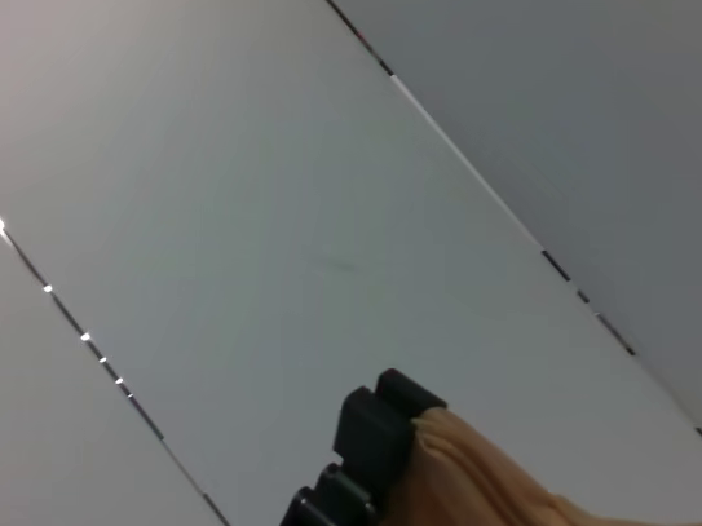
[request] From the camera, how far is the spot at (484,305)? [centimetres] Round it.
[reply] 81 centimetres
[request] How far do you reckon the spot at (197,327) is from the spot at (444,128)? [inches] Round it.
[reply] 13 inches
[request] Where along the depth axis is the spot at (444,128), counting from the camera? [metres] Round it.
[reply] 0.86 metres
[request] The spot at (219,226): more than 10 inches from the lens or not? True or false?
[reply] true
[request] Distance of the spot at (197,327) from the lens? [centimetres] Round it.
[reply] 79 centimetres
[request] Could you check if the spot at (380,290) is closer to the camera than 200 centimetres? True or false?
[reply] true
